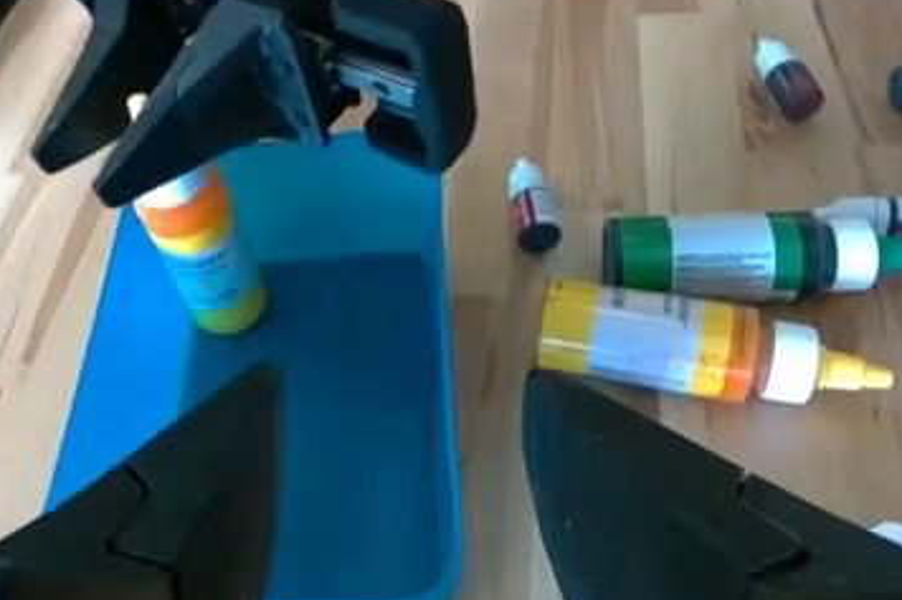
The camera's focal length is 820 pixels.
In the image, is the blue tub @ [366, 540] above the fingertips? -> No.
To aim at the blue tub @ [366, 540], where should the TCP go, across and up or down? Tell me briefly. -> The move is 0.1 inches left and 5.3 inches down.
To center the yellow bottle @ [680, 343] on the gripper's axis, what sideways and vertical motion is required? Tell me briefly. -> It's 4.2 inches right and 2.7 inches down.
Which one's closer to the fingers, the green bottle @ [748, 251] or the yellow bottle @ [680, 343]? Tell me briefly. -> The answer is the yellow bottle.
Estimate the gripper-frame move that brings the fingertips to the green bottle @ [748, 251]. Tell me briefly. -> You'd move 5.5 inches right, 1.7 inches down and 7.5 inches forward.
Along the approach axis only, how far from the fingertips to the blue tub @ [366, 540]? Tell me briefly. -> The blue tub @ [366, 540]: 5.6 inches.
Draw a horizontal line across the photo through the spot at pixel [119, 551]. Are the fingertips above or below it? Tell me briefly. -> In the photo, the fingertips are above the spot at pixel [119, 551].
